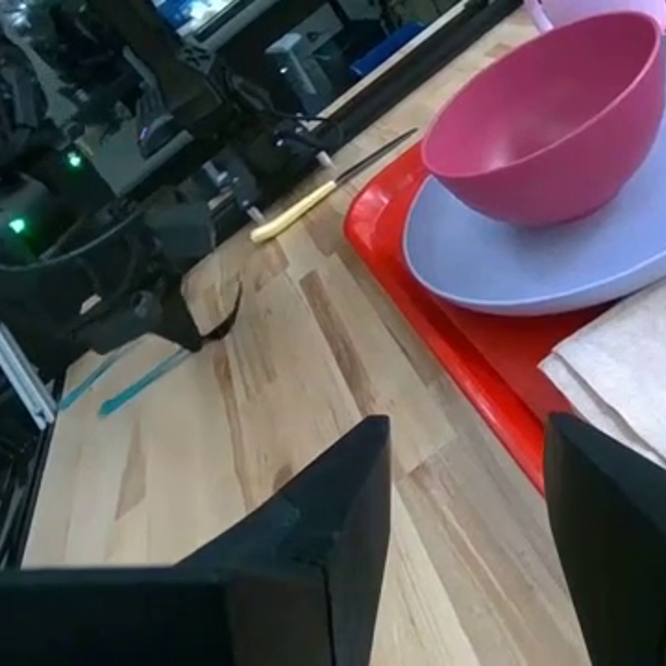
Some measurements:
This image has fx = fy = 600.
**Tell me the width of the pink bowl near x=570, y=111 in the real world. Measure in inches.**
4.9in

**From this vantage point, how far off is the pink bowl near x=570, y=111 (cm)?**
40.6cm

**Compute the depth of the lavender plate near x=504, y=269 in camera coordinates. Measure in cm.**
38.7cm

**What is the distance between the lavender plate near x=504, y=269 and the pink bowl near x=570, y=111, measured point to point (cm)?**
12.1cm

